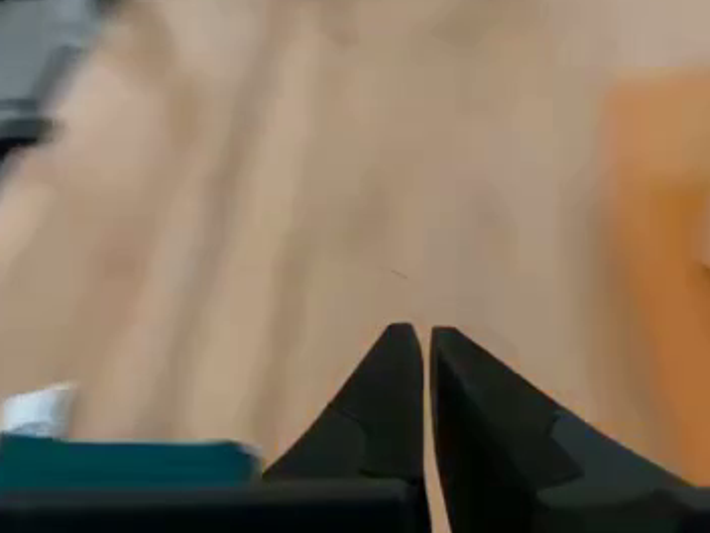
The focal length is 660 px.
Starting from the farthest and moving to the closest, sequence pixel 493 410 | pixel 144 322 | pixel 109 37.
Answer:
1. pixel 109 37
2. pixel 144 322
3. pixel 493 410

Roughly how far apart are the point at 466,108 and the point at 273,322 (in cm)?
19.0

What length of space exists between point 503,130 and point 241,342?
201 mm

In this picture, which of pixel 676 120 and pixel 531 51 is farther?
pixel 531 51

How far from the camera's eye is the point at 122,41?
55.6 centimetres

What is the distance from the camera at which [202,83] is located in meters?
0.489

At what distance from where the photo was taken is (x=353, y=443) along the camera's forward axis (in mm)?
66

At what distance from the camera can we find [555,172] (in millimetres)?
365

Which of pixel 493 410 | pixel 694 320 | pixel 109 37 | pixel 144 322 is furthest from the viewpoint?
pixel 109 37

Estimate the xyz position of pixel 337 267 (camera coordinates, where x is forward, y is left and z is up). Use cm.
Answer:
(35.1, 0.9, 0.0)

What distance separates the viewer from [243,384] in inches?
12.43

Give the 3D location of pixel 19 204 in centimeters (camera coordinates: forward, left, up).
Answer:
(43.7, 22.5, 4.2)

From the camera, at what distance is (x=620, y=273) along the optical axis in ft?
1.031

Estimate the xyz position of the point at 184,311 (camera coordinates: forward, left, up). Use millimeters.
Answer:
(351, 91, -24)

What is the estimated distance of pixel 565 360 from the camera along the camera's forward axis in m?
0.291

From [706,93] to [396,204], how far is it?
0.542ft

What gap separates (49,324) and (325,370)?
165mm

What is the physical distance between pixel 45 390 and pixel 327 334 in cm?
14.6

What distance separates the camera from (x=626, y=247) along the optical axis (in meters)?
0.323

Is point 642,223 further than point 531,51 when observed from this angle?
No

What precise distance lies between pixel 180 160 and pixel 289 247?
0.121 meters

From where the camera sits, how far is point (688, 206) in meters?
0.328
